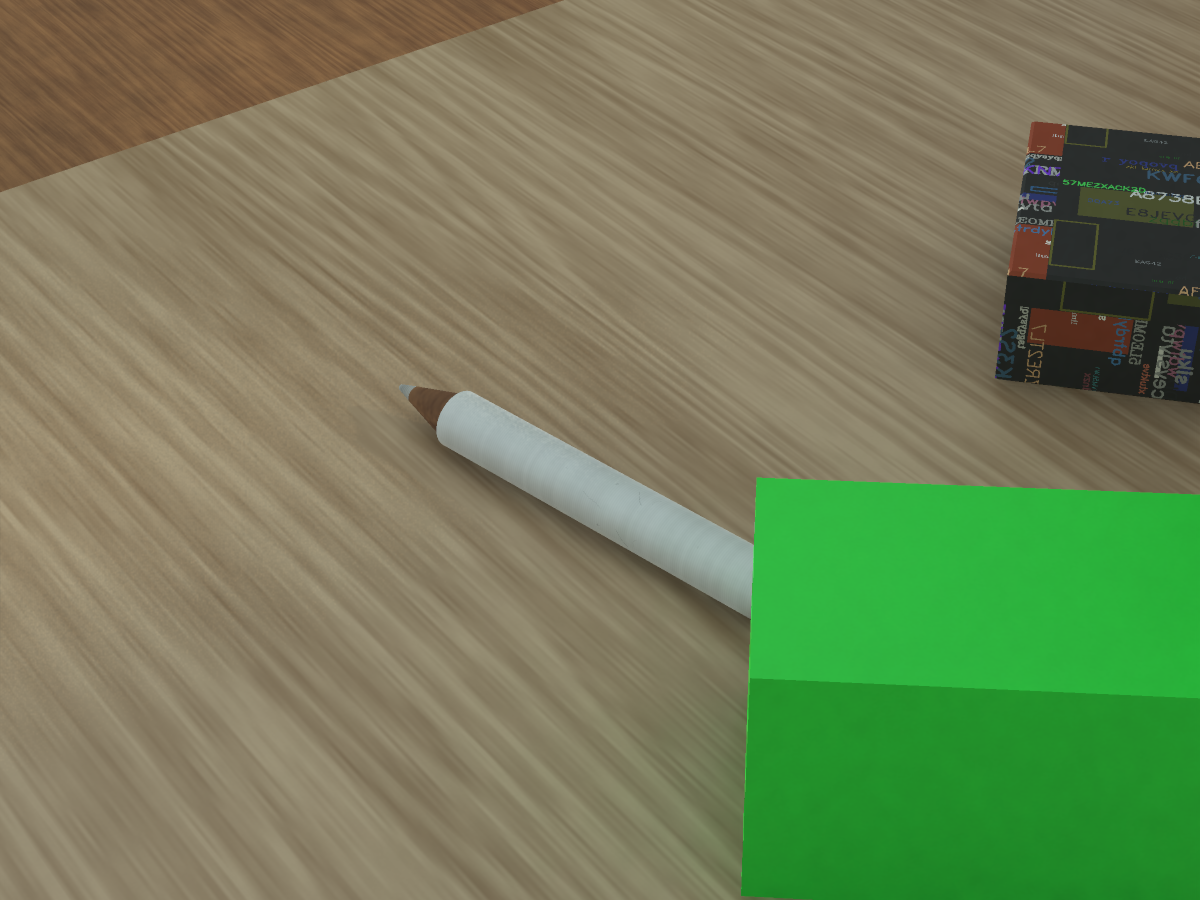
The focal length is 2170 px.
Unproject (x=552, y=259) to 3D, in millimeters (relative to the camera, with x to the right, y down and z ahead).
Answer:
(-12, -47, 540)

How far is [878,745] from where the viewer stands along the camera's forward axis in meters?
0.35

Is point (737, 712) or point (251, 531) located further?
point (251, 531)

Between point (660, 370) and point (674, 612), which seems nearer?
point (674, 612)

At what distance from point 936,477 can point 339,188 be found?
0.19 metres

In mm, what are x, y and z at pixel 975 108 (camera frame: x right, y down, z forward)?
(104, -94, 598)

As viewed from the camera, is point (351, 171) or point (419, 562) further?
point (351, 171)

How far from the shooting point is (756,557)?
1.209 feet

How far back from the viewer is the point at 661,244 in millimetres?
545

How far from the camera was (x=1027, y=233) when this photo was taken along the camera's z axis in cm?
49.1

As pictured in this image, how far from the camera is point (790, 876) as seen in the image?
0.37 metres

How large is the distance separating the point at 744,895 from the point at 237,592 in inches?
5.04

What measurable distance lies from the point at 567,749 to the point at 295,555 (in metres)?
0.08

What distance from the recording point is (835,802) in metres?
0.36

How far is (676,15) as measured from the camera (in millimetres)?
645

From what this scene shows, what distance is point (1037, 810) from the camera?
0.36 meters
